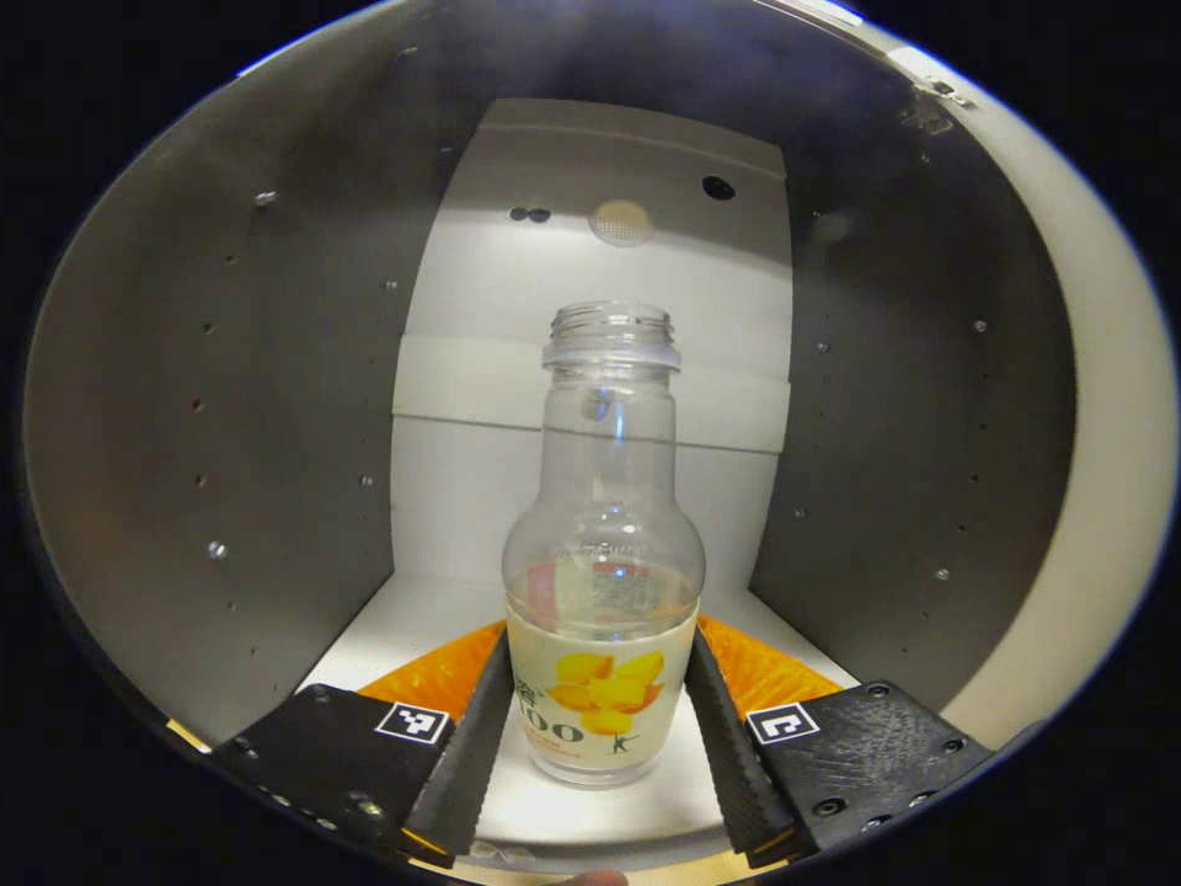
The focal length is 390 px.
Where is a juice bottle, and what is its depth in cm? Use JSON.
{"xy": [603, 591], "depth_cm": 8.2}
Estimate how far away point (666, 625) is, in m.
0.084
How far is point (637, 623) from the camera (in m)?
0.081
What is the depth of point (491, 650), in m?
0.099
